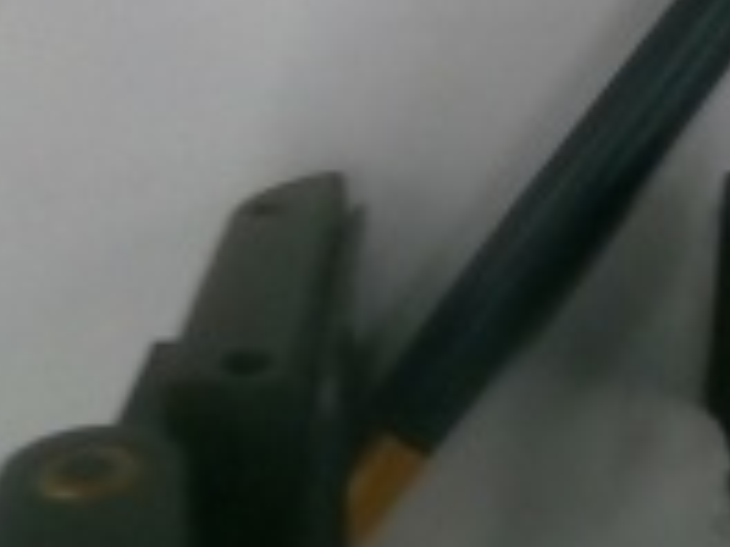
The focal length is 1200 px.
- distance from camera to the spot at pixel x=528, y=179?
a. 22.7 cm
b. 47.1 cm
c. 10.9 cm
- c
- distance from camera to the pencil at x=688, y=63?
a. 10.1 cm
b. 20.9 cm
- a
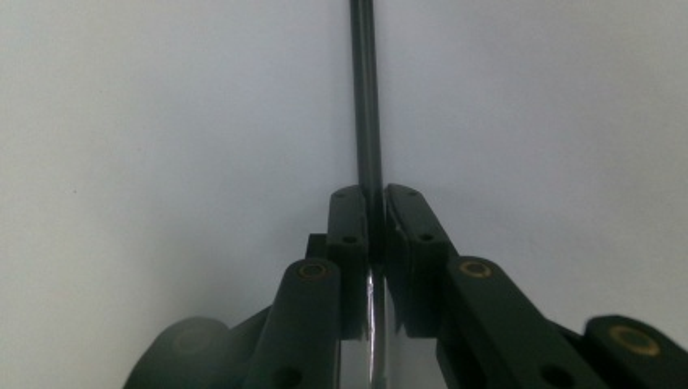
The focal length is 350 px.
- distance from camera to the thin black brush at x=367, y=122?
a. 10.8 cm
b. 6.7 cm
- a
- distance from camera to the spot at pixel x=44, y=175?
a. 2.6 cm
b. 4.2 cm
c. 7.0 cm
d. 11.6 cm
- d
